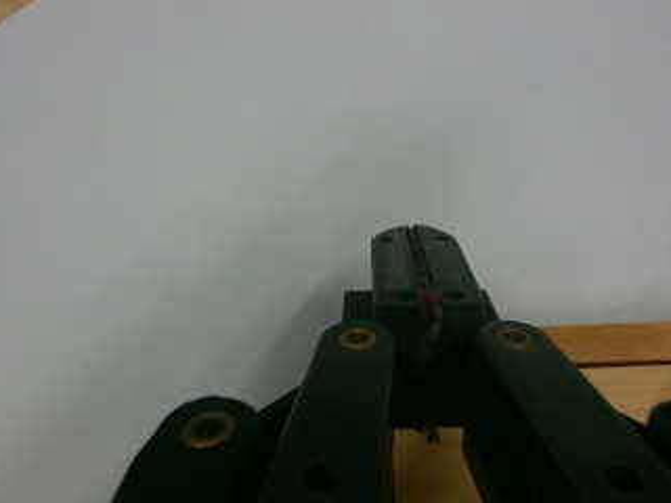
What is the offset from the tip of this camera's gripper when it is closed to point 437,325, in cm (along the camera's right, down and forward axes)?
(-0.1, 0.4, -4.0)

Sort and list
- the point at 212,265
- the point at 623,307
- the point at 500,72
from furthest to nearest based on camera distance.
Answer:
the point at 500,72 > the point at 212,265 > the point at 623,307

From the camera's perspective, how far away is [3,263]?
152mm

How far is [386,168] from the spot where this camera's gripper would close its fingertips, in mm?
52

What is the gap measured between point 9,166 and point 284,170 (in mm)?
100

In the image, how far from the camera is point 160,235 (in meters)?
0.15

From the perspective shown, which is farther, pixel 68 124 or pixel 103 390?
pixel 68 124

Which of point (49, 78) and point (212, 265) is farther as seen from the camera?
point (49, 78)

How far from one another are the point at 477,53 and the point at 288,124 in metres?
0.08

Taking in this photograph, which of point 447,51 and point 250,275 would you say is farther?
point 447,51

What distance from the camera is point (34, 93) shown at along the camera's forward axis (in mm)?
184

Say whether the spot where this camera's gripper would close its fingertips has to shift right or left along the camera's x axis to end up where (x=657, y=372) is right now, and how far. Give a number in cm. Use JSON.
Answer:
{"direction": "right", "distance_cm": 5.8}

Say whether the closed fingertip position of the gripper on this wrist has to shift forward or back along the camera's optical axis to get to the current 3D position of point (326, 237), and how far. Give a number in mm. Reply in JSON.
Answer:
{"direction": "forward", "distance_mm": 29}

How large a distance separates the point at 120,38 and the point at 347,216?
12.9 centimetres

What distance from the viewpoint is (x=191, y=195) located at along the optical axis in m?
0.15

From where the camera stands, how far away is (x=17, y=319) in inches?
5.62

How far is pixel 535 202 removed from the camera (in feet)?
0.46

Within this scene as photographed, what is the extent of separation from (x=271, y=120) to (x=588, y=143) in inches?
4.30

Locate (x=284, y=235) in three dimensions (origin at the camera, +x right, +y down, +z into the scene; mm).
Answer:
(-16, -5, 144)

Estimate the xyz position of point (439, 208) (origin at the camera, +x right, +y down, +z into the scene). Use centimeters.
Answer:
(3.3, -1.4, 14.2)

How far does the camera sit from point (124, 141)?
16.8 cm

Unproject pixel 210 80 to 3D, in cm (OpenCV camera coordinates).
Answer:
(-4.7, -6.5, 17.6)

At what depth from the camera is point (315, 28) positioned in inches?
7.19

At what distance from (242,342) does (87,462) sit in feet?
0.16

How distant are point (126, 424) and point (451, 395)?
94 mm

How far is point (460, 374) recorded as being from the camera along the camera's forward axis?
0.238 ft

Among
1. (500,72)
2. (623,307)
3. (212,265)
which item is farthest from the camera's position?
(500,72)
